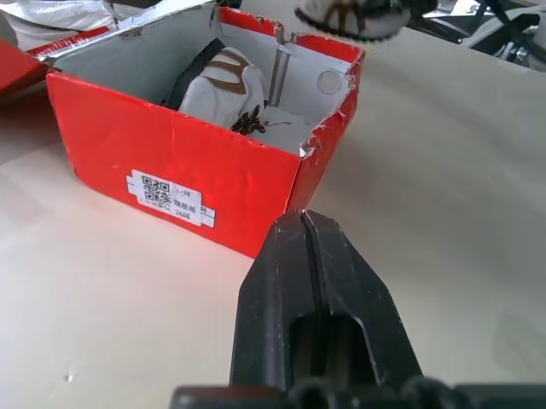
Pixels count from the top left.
the point at (217, 60) distance from lens - 258 mm
greater camera distance (the point at (66, 352), the point at (349, 273)) - the point at (66, 352)
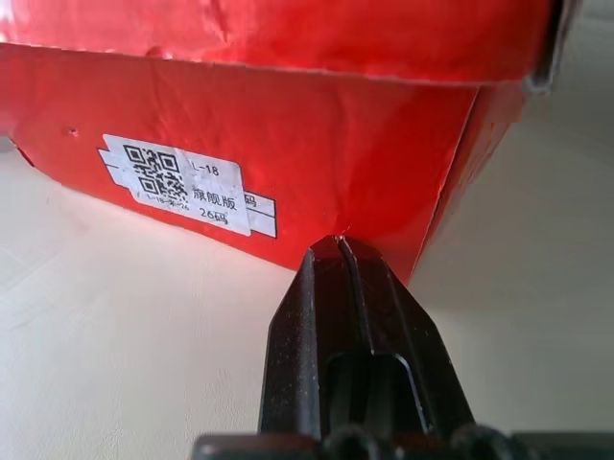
the point at (11, 398) distance from lens - 103 mm
greater camera distance (the point at (401, 308), the point at (318, 200)) - the point at (318, 200)
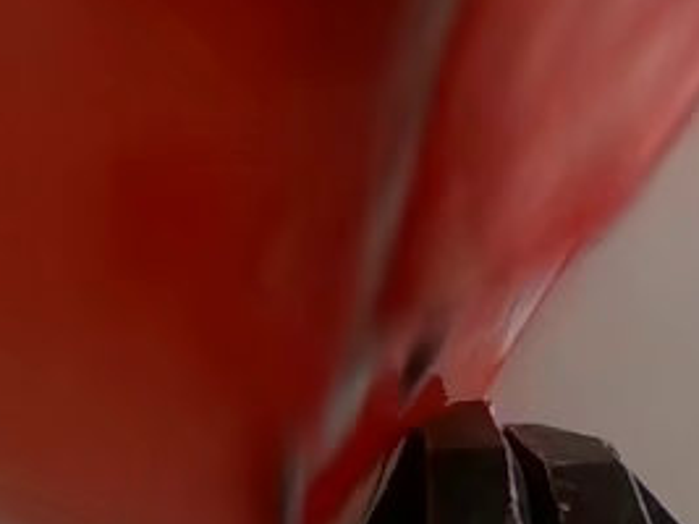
the point at (341, 27) distance from lens - 113 mm
greater camera distance (the point at (532, 449), the point at (3, 45)) - the point at (3, 45)
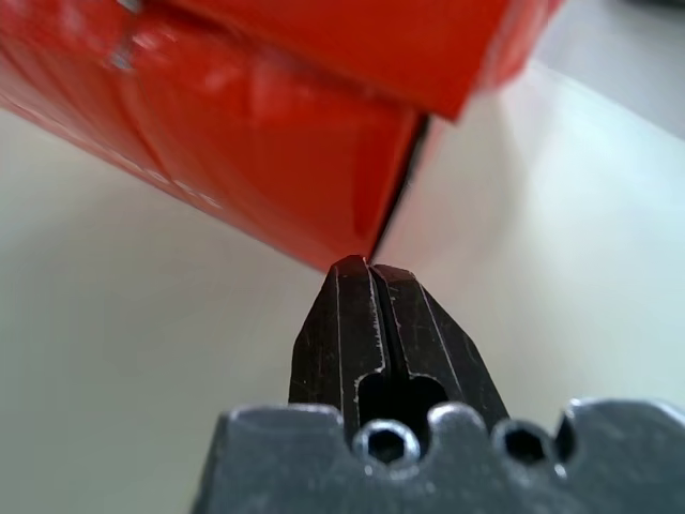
the point at (487, 244) distance from lens - 151 mm
greater camera distance (the point at (231, 477), the point at (398, 291)) - the point at (398, 291)
